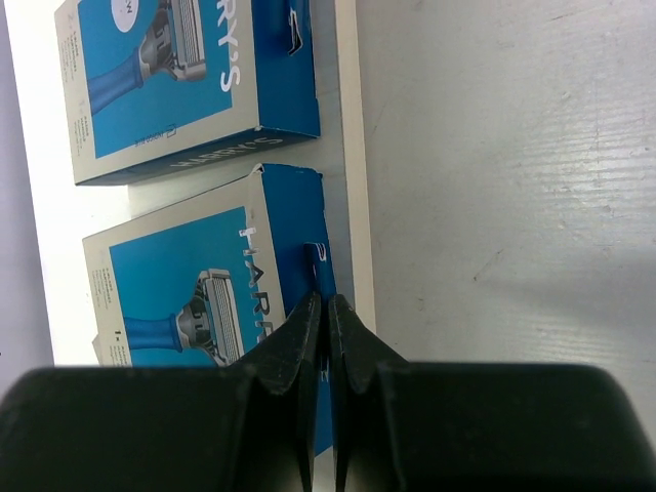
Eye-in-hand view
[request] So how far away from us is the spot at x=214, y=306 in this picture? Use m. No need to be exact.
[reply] Depth: 0.18 m.
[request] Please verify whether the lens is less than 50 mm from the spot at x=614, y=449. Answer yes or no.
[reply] yes
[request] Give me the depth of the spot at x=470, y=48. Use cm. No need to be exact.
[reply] 19 cm, roughly.
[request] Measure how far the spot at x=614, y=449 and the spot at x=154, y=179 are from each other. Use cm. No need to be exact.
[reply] It comes to 27 cm.
